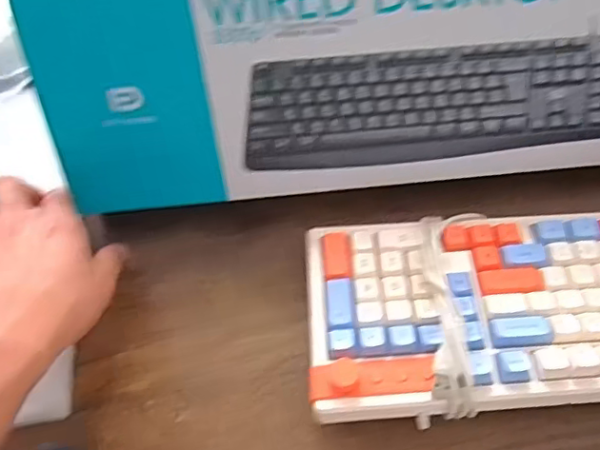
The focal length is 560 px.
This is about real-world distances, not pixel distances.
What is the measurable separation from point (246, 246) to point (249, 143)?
0.076m

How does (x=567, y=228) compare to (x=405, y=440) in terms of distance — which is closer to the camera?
(x=405, y=440)

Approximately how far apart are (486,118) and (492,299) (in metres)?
0.136

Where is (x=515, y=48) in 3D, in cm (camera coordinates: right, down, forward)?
(15.0, -12.1, 38.8)

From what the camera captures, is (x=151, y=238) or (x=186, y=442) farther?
(x=151, y=238)

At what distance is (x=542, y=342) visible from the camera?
33.3cm

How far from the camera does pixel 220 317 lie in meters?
0.403

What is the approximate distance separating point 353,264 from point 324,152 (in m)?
0.090

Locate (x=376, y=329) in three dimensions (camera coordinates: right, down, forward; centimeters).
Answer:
(4.9, 6.7, 34.8)

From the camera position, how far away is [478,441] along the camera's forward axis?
0.331 m

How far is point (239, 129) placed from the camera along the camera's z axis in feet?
1.349

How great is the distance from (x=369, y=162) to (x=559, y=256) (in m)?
0.153

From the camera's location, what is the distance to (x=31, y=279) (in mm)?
323

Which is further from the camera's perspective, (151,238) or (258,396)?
(151,238)

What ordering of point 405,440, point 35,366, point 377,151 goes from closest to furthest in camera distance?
1. point 35,366
2. point 405,440
3. point 377,151

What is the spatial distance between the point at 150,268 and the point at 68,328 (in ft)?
0.359

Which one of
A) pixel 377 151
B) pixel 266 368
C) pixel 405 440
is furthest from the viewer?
pixel 377 151

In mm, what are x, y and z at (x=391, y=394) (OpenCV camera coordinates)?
(55, 102, 325)

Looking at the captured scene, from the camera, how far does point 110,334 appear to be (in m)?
0.403

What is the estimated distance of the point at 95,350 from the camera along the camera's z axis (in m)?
0.396

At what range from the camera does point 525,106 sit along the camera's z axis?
1.331 feet

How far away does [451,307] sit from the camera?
339 millimetres

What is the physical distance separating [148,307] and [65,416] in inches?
3.44
